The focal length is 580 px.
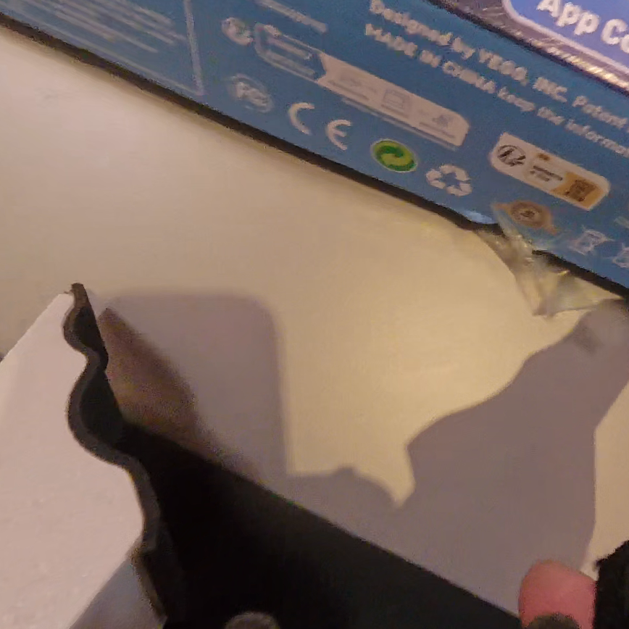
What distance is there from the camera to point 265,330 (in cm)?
15.6

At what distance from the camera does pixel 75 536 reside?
0.074m

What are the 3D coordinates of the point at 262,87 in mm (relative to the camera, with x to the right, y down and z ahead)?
(-10, -51, 135)

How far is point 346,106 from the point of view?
4.99 inches

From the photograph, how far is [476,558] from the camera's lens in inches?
5.81

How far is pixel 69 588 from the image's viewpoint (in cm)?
6.8

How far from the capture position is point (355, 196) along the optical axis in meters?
0.158

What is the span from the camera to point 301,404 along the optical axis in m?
0.154

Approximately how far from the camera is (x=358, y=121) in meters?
0.131

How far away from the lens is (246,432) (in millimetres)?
154
